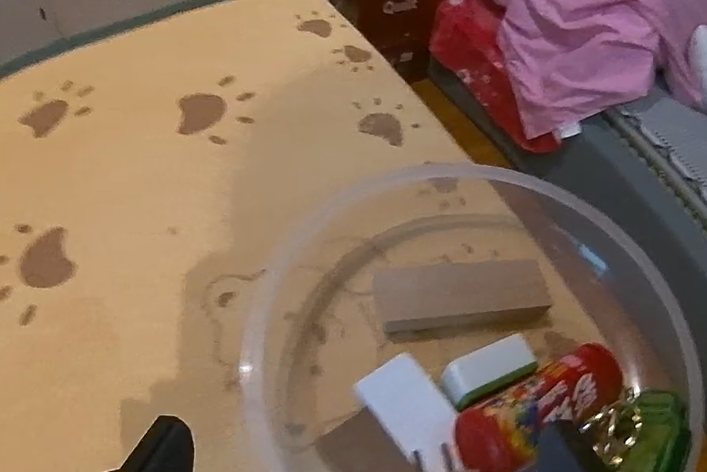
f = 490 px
To grasp the brown block @ (495,289), what opening width is needed? Roughly is fine.
about 3 cm

